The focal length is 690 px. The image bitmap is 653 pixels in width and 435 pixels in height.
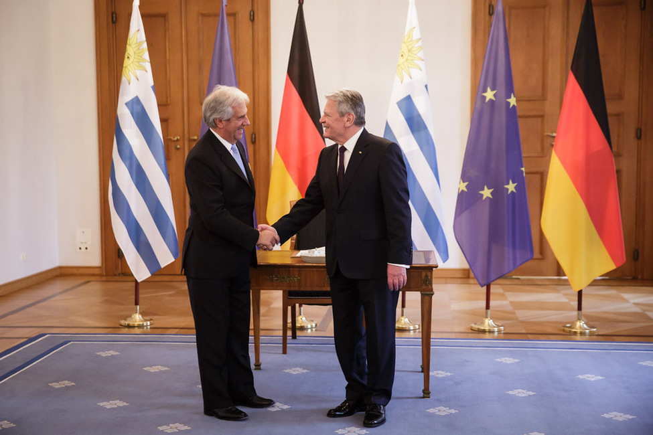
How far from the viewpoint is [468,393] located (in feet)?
11.8

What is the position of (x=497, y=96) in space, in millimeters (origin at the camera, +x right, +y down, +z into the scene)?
(1233, -873, 4949)

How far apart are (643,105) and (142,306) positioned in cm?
513

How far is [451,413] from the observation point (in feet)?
10.8

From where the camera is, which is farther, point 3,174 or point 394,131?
point 3,174

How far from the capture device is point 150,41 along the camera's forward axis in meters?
7.09

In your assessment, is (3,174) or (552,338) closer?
(552,338)

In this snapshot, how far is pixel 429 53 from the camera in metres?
6.90

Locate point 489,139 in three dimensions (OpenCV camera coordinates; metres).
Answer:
(1.18, -0.56, 4.94)

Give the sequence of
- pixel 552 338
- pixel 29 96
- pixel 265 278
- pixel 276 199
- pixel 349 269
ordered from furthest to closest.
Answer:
pixel 29 96
pixel 276 199
pixel 552 338
pixel 265 278
pixel 349 269

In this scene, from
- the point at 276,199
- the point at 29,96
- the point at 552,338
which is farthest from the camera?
the point at 29,96

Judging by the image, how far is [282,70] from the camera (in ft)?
23.1

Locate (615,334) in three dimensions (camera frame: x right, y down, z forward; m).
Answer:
(2.02, 0.82, 4.80)

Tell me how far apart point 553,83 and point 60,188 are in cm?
520

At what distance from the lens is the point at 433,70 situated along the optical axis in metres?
6.92

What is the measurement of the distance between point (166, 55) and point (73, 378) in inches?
162

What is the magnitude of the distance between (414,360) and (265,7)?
167 inches

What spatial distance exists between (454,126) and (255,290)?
3.77 meters

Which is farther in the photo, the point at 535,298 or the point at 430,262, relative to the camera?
the point at 535,298

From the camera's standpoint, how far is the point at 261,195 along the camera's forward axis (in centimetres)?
715

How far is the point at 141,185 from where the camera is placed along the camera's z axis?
5.12 metres

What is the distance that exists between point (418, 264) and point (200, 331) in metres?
1.14

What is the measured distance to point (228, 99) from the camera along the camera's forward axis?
3.16 m
